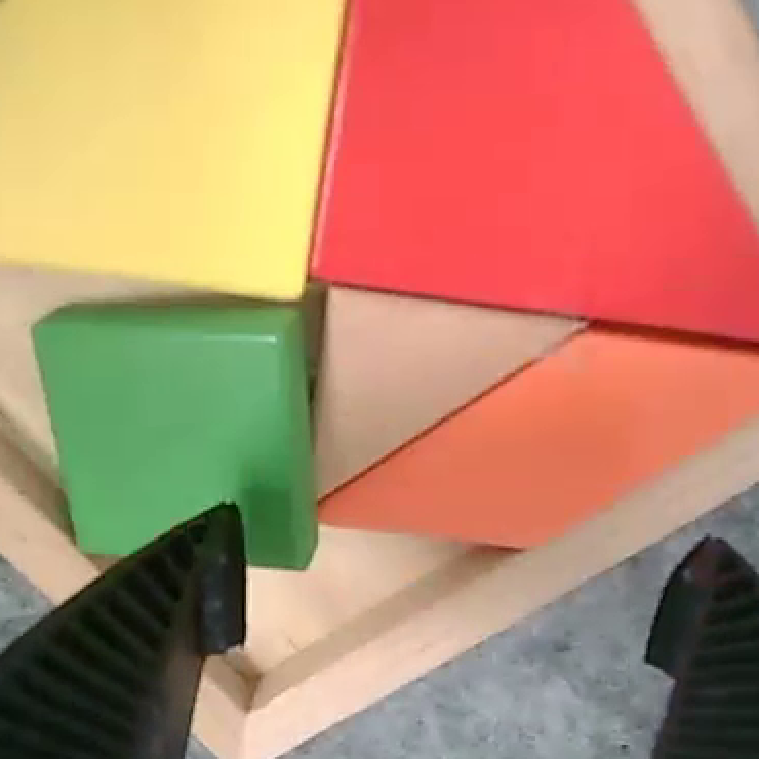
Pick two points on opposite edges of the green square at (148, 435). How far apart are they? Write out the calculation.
Actual span ≈ 3.7 cm
Endpoints: (54, 438), (312, 432)
Span in the image = √((312 - 54)² + (438 - 432)²) = 258 px
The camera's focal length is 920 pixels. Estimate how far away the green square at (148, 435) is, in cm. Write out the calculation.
Depth = focal length × actual span / span in the image = 920 × 3.7 / 258 = 13.2 cm
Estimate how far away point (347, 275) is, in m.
0.12
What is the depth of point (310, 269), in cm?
12.5
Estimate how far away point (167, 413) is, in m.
0.13
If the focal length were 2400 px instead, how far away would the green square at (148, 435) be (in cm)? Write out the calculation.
Depth = focal length × actual span / span in the image = 2400 × 3.7 / 258 = 34.4 cm
